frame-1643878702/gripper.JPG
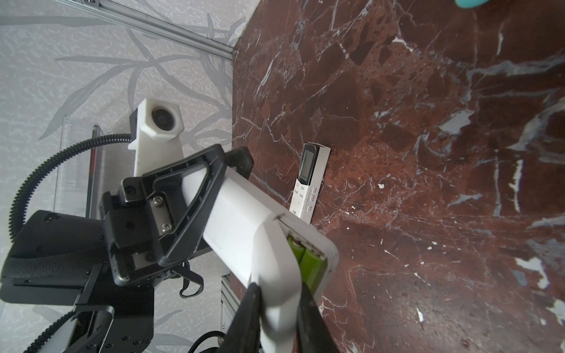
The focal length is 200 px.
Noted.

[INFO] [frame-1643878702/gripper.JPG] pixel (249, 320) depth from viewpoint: 6.8 cm
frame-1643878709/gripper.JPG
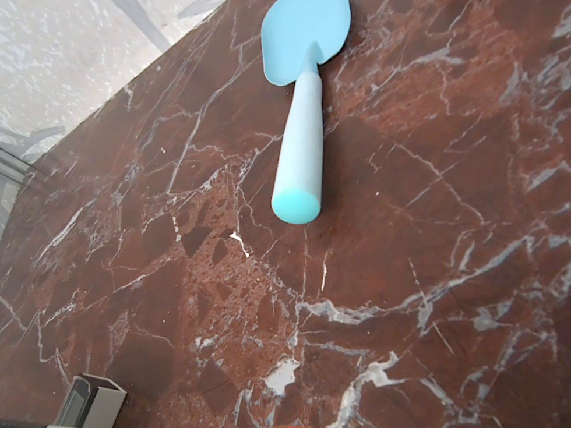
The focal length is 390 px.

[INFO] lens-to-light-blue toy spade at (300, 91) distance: 25.3 cm
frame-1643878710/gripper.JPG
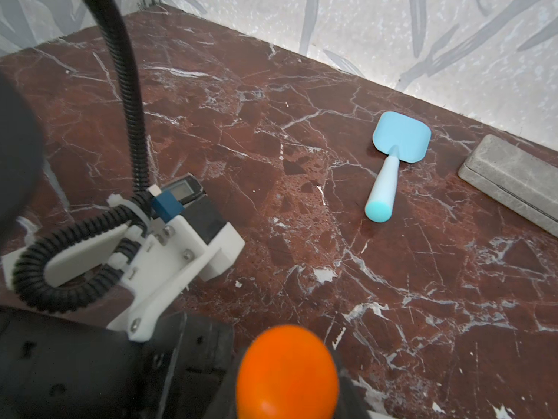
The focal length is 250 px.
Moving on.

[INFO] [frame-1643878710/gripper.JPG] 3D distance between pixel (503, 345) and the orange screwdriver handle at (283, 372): 24.8 cm
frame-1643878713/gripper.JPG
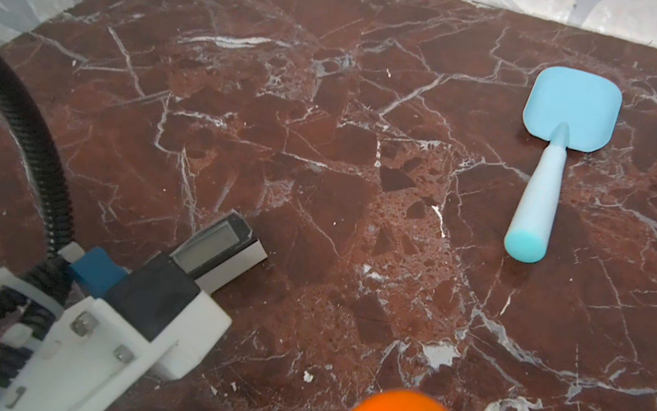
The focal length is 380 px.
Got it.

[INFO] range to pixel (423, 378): 20.8 cm
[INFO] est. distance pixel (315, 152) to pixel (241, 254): 10.8 cm
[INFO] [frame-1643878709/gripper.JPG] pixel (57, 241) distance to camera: 44.9 cm
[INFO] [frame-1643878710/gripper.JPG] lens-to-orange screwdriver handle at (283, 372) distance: 6.2 cm
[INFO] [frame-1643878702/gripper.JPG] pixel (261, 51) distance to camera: 46.1 cm
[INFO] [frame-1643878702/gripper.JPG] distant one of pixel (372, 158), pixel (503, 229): pixel (372, 158)
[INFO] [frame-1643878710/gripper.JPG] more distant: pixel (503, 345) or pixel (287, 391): pixel (503, 345)
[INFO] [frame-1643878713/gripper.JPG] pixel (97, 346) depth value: 16.6 cm
